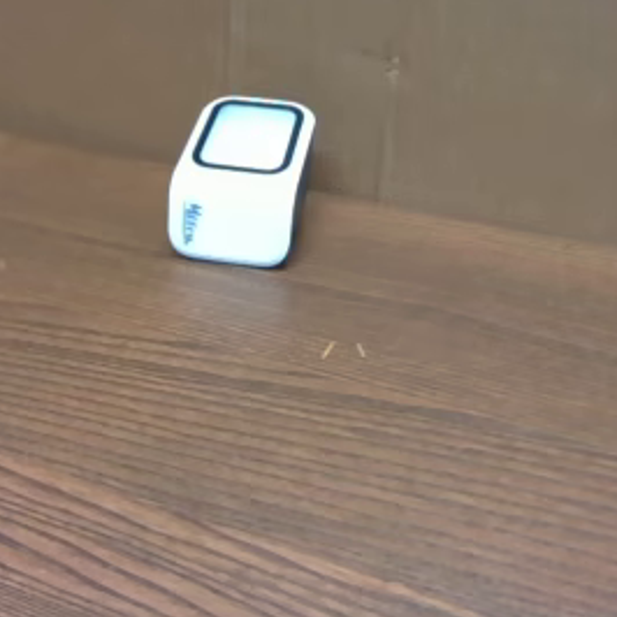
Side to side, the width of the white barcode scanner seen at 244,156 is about 94 millimeters.
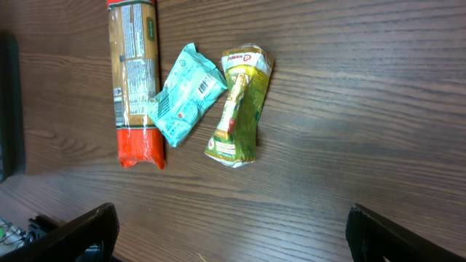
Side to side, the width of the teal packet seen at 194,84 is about 71 millimeters.
